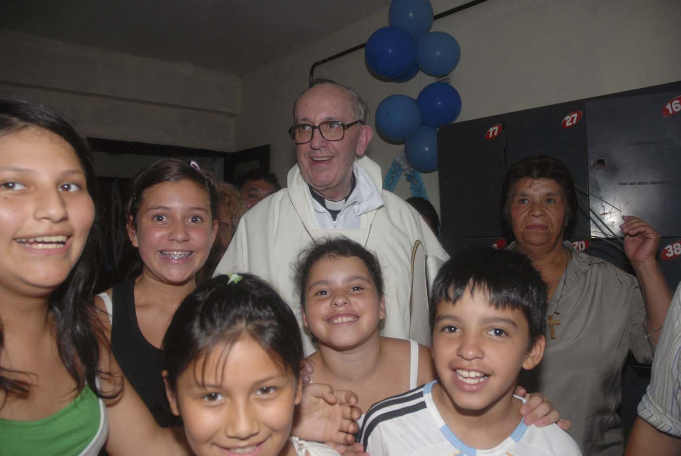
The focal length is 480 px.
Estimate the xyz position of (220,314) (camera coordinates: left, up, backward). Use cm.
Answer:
(31, -22, -124)

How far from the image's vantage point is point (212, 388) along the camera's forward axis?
1159mm

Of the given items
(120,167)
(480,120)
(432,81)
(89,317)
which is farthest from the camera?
(120,167)

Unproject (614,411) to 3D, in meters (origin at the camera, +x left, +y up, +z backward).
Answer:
(-1.25, -0.84, -2.18)

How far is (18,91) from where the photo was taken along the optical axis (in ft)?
19.2

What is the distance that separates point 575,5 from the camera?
12.0 feet

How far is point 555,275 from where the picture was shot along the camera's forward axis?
2342 mm

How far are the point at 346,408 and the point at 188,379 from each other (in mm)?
535

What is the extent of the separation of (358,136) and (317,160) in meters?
0.29

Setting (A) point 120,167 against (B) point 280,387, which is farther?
(A) point 120,167

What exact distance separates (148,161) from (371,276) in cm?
606

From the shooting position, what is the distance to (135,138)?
6.75 m

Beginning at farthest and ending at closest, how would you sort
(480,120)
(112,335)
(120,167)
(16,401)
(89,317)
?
(120,167), (480,120), (112,335), (89,317), (16,401)

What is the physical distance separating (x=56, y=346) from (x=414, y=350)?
1219mm

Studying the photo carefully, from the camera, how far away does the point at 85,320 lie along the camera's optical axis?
1325mm

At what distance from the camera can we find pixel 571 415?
216 cm

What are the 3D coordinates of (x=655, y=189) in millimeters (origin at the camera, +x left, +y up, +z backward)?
(-1754, 215, -2660)

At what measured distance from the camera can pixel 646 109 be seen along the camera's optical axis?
8.82 ft

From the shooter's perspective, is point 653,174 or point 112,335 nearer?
point 112,335

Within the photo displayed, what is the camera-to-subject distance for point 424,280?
2354mm

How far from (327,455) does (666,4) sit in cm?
363

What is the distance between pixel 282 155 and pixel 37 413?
19.0ft

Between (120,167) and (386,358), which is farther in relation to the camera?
(120,167)
